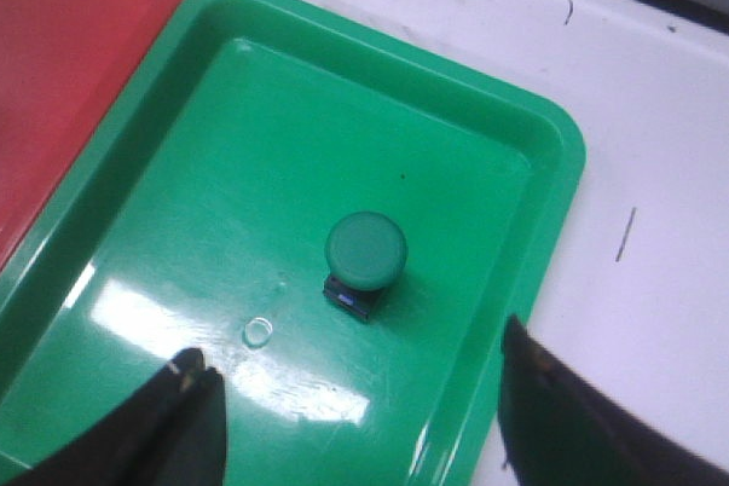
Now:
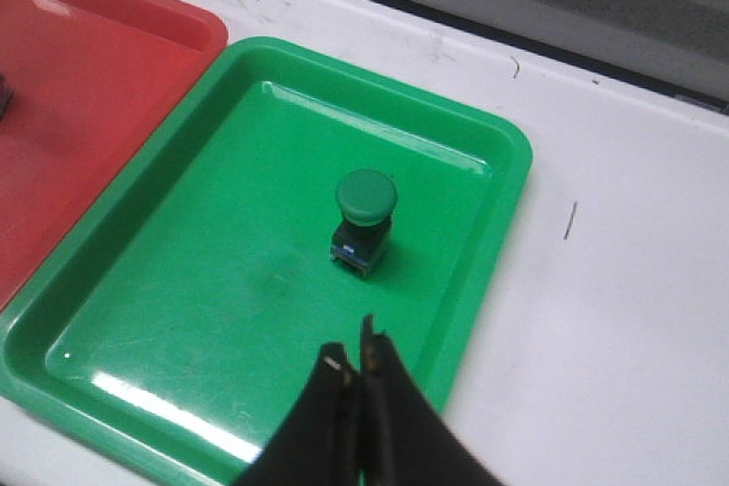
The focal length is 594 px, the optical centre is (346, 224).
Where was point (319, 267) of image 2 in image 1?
[312, 307]
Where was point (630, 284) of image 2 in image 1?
[693, 322]
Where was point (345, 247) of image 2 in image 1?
[340, 296]
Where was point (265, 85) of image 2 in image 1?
[238, 44]
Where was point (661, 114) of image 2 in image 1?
out of view
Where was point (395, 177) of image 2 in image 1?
[407, 176]
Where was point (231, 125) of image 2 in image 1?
[199, 104]
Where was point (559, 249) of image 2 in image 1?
[608, 275]
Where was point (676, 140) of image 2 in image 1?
out of view
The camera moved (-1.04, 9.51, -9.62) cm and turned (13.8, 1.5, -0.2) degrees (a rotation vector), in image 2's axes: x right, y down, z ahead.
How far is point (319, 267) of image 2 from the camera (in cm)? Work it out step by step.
Same point in image 1: (312, 307)
Lens distortion: small
Without the rotation = (312, 307) rotated by (-13.8, -1.5, 0.2) degrees = (293, 461)
Shift in y = 461 − 267 = 194 px
Pixels from centre = 461 − 224 = 237 px
Depth = (focal length × move down − pixels from centre × move ahead) / shift = (594 × 9.51 − 237 × (-9.62)) / 194 = (5648.94 − (-2279.94)) / 194 = 7928.88 / 194 = 40.9 cm
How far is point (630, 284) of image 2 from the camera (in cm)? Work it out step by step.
Same point in image 1: (693, 322)
Lens distortion: small
Without the rotation = (693, 322) rotated by (-13.8, -1.5, 0.2) degrees = (696, 477)
Shift in y = 477 − 284 = 193 px
Pixels from centre = 477 − 224 = 253 px
Depth = (focal length × move down − pixels from centre × move ahead) / shift = (594 × 9.51 − 253 × (-9.62)) / 193 = (5648.94 − (-2433.86)) / 193 = 8082.8 / 193 = 41.9 cm
